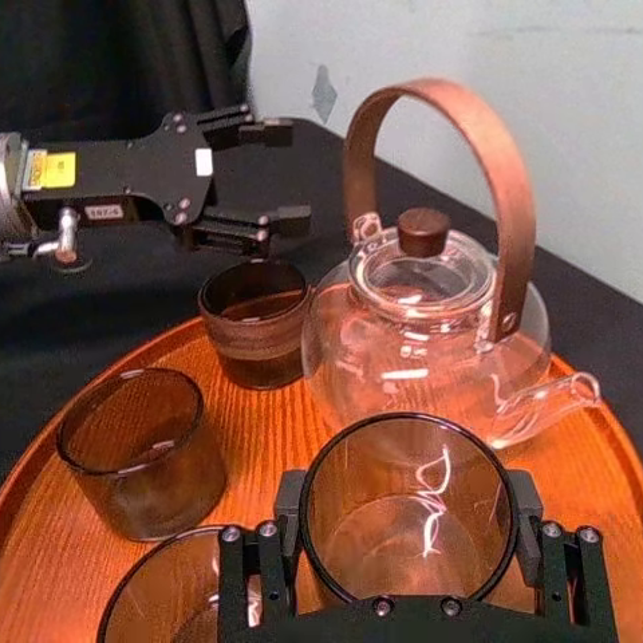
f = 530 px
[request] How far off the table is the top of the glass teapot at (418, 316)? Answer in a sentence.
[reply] The top of the glass teapot at (418, 316) is 18.4 cm above the table.
